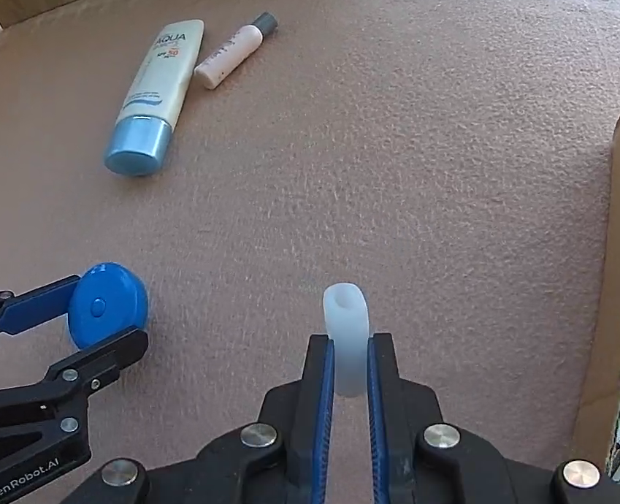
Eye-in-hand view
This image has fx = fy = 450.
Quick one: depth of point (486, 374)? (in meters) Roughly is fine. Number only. 0.19
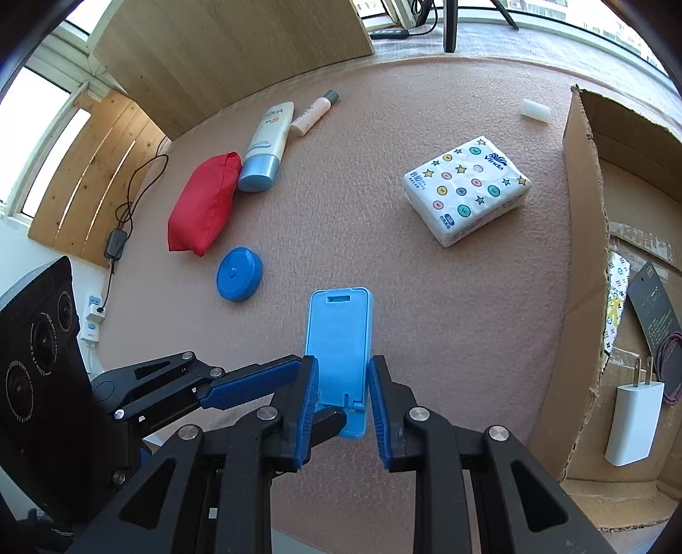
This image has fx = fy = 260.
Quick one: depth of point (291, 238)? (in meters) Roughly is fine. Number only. 0.22
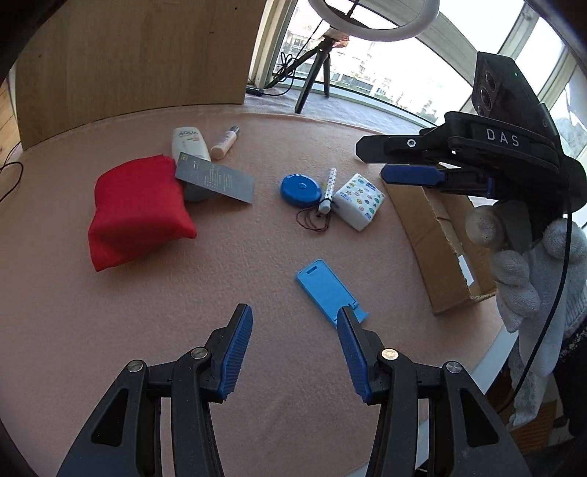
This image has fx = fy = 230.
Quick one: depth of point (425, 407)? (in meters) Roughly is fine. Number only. 0.18
